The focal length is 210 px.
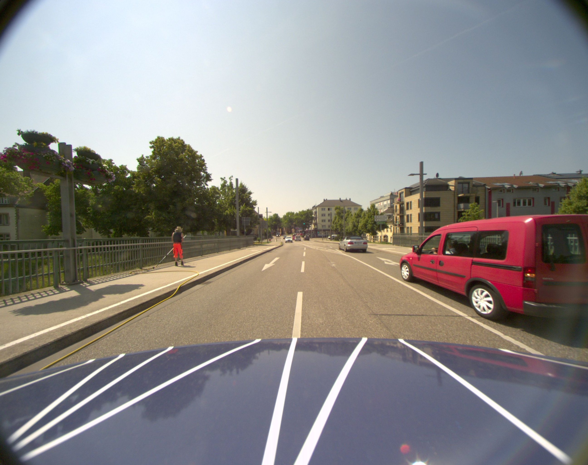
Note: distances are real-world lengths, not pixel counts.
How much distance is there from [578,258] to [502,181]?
53681 millimetres

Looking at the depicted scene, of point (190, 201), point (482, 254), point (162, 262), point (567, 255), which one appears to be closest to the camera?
point (567, 255)

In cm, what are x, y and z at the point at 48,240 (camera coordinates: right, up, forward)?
(-4950, -118, 4144)

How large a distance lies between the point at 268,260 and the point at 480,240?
1113 cm

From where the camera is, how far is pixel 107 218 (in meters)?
26.8

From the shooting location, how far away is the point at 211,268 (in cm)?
950

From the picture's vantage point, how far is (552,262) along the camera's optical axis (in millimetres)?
2834

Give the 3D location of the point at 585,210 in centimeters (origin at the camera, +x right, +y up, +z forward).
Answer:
(3156, 264, 2247)

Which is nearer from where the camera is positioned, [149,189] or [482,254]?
[482,254]

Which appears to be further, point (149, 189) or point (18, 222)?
point (18, 222)

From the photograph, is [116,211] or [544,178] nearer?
[116,211]

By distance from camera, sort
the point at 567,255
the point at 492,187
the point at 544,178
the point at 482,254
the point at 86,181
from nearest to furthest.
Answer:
1. the point at 567,255
2. the point at 482,254
3. the point at 86,181
4. the point at 492,187
5. the point at 544,178

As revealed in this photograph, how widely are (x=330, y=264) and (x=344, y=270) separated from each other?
1712 mm

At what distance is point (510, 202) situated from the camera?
122 ft

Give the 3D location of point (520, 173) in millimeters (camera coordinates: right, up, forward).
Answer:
(48350, 13172, 44266)

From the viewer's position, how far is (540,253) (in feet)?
12.9

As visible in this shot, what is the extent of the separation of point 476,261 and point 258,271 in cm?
743

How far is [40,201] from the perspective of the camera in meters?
40.1

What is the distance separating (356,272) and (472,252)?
15.4ft

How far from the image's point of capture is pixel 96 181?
20.9 feet

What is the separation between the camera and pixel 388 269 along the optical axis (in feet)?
30.5

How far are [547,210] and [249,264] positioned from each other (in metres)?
54.3

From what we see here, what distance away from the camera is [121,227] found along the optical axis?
27014 mm
